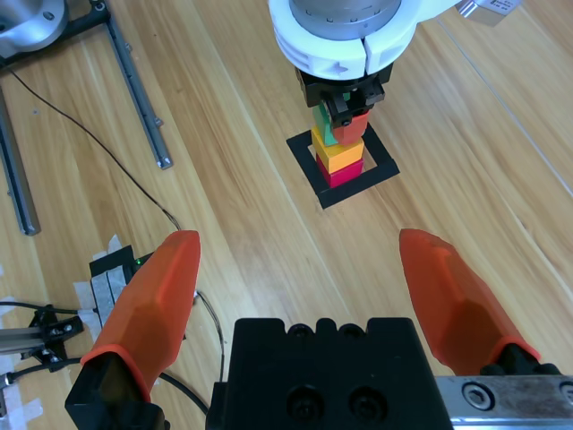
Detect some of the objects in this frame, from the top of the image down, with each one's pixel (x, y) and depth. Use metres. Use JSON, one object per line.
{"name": "green block", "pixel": [323, 124], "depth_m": 0.315}
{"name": "red block", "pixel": [351, 133], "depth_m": 0.312}
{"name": "yellow block", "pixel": [335, 158], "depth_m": 0.353}
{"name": "black square frame", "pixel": [386, 167], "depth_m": 0.420}
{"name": "red block", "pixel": [352, 171], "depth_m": 0.399}

